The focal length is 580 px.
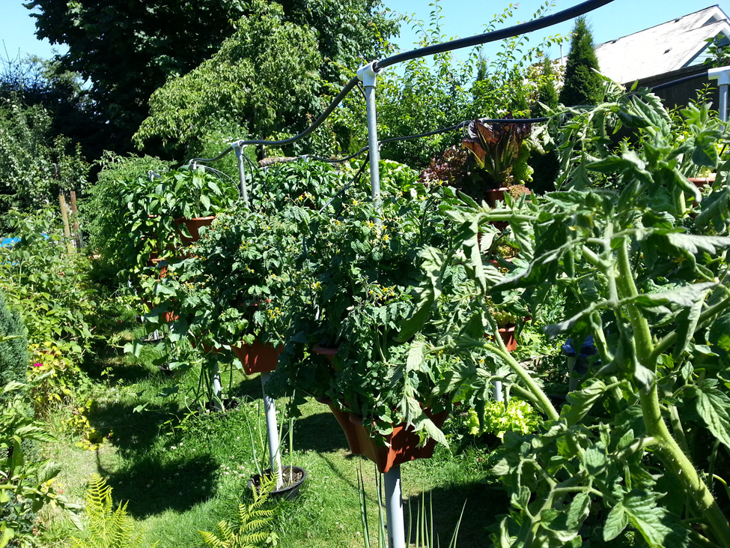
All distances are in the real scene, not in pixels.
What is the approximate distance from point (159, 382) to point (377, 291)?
4.41m

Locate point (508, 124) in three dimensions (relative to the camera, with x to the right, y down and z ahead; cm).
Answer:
(70, -72, 281)

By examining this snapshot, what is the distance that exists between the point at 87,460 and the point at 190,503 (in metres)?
1.15

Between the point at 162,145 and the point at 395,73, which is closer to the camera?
the point at 395,73

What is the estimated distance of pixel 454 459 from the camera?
144 inches

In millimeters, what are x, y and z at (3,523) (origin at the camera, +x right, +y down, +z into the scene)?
(-1173, 809, 1875)

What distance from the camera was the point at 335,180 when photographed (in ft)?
13.6

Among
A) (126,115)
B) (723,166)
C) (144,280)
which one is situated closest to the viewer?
(723,166)

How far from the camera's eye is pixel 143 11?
15516 millimetres

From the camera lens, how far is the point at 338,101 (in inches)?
88.1

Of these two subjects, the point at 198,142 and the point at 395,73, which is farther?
the point at 198,142

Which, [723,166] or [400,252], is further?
[400,252]

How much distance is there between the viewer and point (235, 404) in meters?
4.81

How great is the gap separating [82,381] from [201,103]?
7859 millimetres

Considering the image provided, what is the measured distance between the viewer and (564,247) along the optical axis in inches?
26.0

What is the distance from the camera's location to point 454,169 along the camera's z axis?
112 inches

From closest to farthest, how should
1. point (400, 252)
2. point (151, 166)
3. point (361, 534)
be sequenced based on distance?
point (400, 252), point (361, 534), point (151, 166)

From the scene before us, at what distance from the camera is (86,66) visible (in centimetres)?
1645

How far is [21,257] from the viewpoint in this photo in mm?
4988

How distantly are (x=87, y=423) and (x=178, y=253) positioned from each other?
1.60m

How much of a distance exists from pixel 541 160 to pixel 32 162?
47.7 ft

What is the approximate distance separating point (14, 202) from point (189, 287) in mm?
15459

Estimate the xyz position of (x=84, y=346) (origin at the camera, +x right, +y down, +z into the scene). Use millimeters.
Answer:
(-2506, 650, 5172)
